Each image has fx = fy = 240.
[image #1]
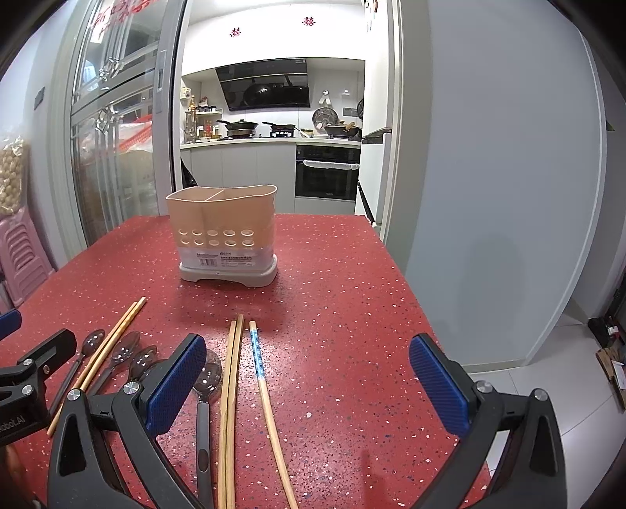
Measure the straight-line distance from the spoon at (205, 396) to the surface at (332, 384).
I get 11.6 cm.
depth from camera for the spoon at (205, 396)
Somewhere near 17.7 cm.
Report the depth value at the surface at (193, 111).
It's about 195.1 cm away.
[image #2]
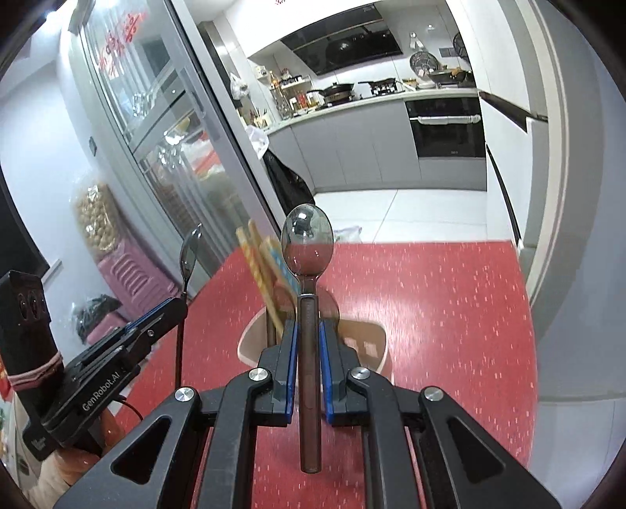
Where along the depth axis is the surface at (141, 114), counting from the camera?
It's about 57.0 cm away.
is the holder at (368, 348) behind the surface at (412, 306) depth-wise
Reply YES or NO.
NO
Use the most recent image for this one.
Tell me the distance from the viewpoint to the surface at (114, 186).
Close to 103.2 cm.
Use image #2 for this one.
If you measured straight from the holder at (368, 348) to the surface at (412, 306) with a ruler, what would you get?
About 15.9 cm apart.
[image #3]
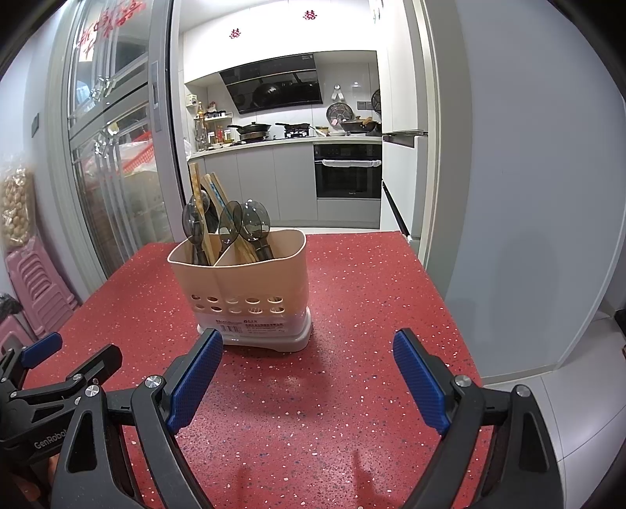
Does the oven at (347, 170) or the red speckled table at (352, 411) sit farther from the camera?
The more distant is the oven.
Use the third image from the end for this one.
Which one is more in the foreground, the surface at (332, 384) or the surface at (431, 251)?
the surface at (332, 384)
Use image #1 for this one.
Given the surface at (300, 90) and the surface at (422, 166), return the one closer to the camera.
The surface at (422, 166) is closer to the camera.
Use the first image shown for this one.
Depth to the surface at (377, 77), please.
Its depth is about 65.5 cm.
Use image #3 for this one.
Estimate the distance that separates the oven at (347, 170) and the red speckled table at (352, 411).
approx 185.2 cm
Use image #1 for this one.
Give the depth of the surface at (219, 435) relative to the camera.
Around 14.8 cm.
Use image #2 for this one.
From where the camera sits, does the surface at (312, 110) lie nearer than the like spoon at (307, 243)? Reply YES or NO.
NO
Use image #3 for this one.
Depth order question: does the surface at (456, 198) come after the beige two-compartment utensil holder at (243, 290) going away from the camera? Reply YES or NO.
YES
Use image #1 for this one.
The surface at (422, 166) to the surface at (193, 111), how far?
approx 252.6 cm
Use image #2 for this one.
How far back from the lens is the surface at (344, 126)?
Depth: 167.9 cm.
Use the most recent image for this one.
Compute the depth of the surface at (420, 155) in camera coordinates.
49.0 cm, roughly.
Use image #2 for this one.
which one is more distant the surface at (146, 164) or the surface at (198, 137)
I'd go with the surface at (146, 164).
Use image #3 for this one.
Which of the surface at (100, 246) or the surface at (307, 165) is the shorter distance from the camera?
The surface at (100, 246).
